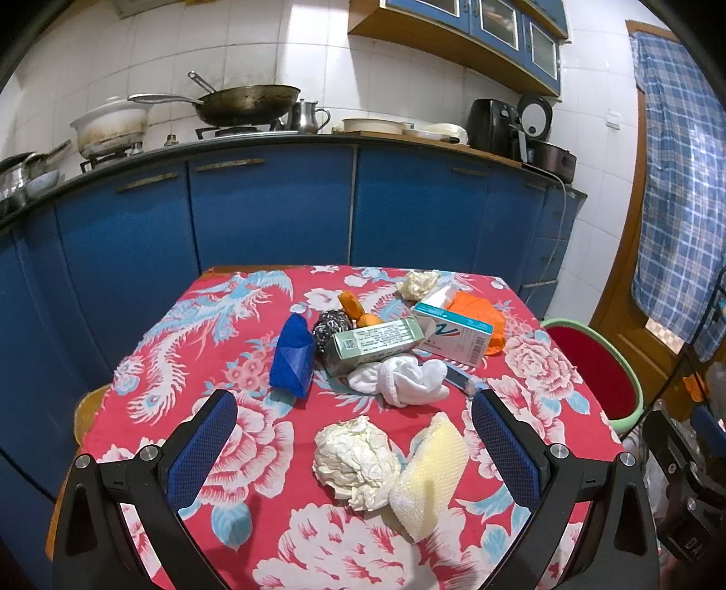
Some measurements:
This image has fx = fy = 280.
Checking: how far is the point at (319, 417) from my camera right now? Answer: about 0.234 m
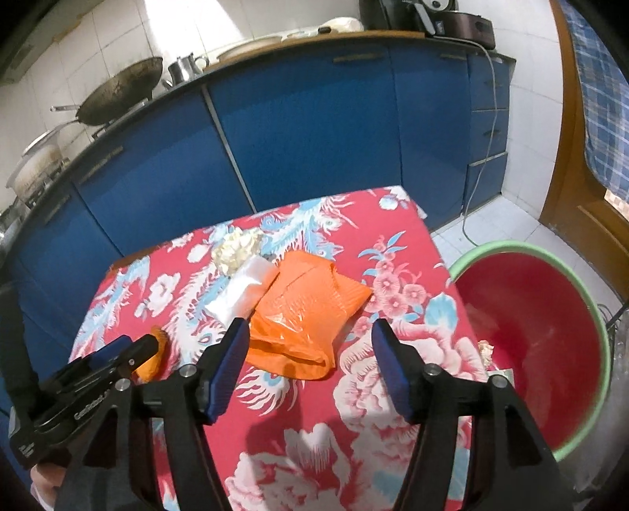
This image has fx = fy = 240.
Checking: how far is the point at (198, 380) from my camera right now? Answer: about 0.072 m
